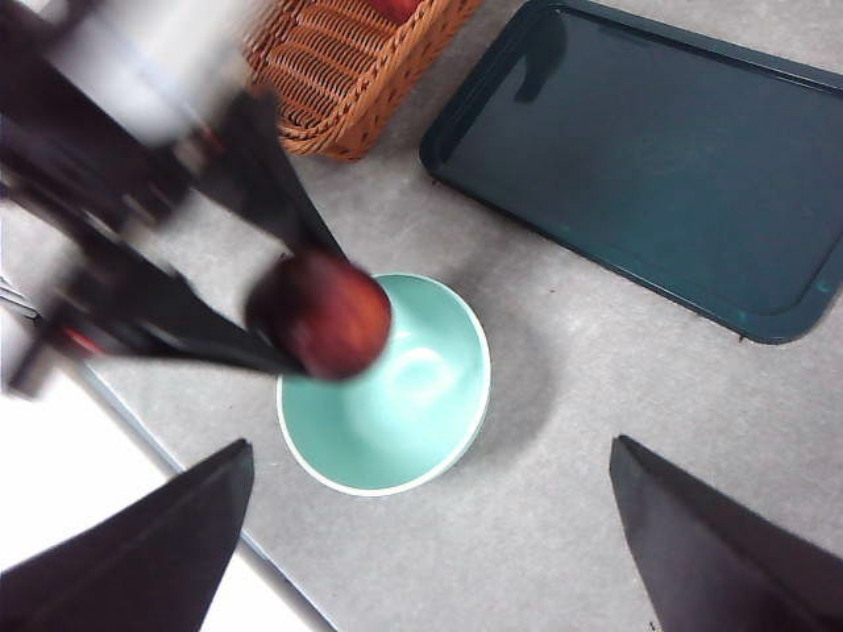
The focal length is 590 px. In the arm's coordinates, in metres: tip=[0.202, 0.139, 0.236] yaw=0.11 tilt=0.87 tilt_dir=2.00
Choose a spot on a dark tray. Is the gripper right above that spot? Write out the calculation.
Dark tray: pixel (646, 171)
Where the gripper would land: (575, 543)
Gap right in the picture: about 0.063 m
Gap up in the picture: about 0.209 m
Picture right, in the arm's axes = (cos(yaw), sin(yaw)) = (cos(0.11), sin(0.11)) = (0.994, 0.110)
Picture up, in the arm's axes = (-sin(yaw), cos(yaw)) = (-0.110, 0.994)
Move = gap right * picture right + gap up * picture up = 0.063 * (0.994, 0.110) + 0.209 * (-0.110, 0.994) = (0.040, 0.215) m
Goal = tip + move = (0.202, 0.139) + (0.040, 0.215) = (0.242, 0.354) m
Distance to move = sqrt(0.040^2 + 0.215^2) = 0.219 m
Lined up (within 0.02 m)? 0.219 >= 0.02, so no
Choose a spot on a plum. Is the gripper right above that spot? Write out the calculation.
Plum: pixel (320, 314)
Where the gripper would land: (575, 543)
Gap right in the picture: about -0.068 m
Gap up in the picture: about 0.070 m
Picture right, in the arm's axes = (cos(yaw), sin(yaw)) = (cos(0.11), sin(0.11)) = (0.994, 0.110)
Picture up, in the arm's axes = (-sin(yaw), cos(yaw)) = (-0.110, 0.994)
Move = gap right * picture right + gap up * picture up = -0.068 * (0.994, 0.110) + 0.070 * (-0.110, 0.994) = (-0.075, 0.062) m
Goal = tip + move = (0.202, 0.139) + (-0.075, 0.062) = (0.127, 0.201) m
Distance to move = sqrt((-0.075)^2 + 0.062^2) = 0.097 m
Lined up (within 0.02 m)? 0.097 >= 0.02, so no
